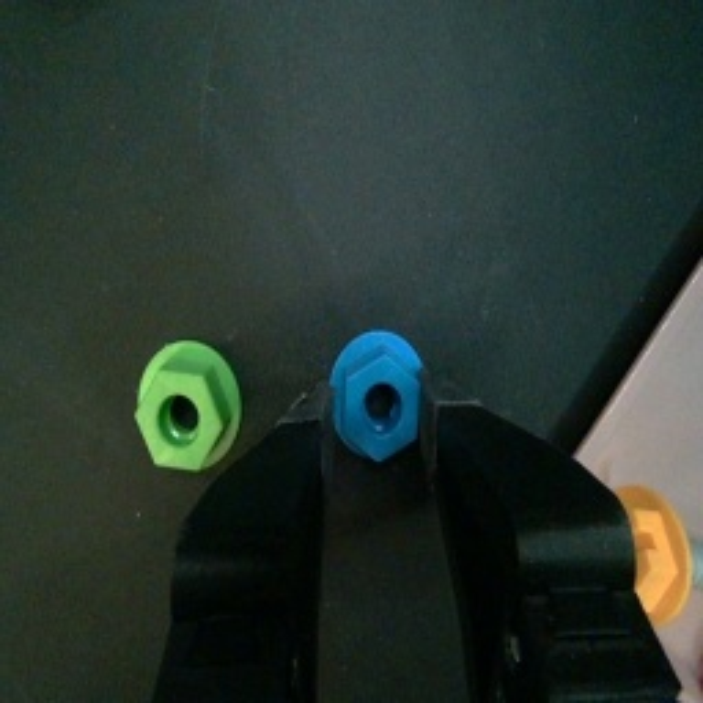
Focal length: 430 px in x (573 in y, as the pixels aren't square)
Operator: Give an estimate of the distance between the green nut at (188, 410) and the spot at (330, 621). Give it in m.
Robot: 0.073m.
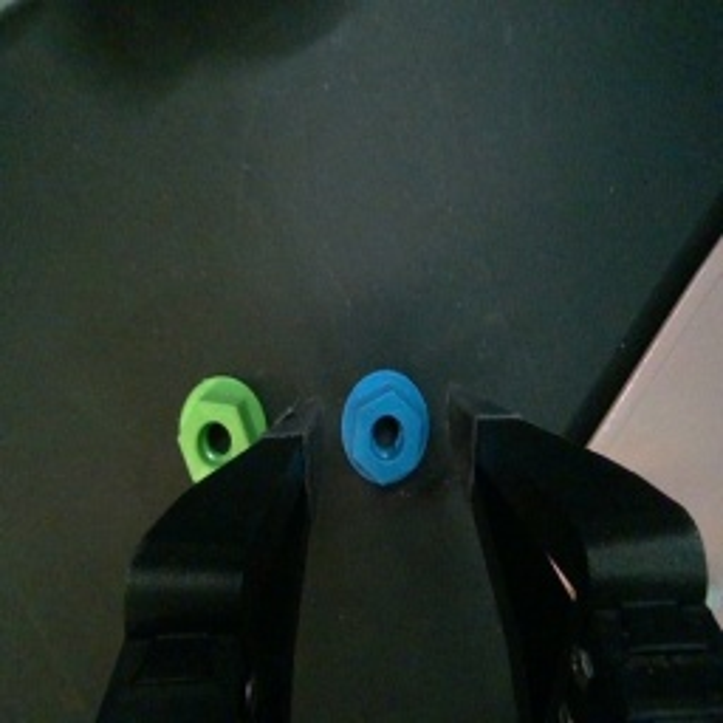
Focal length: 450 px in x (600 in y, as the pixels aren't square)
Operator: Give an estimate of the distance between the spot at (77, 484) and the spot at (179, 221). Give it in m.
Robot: 0.086m.
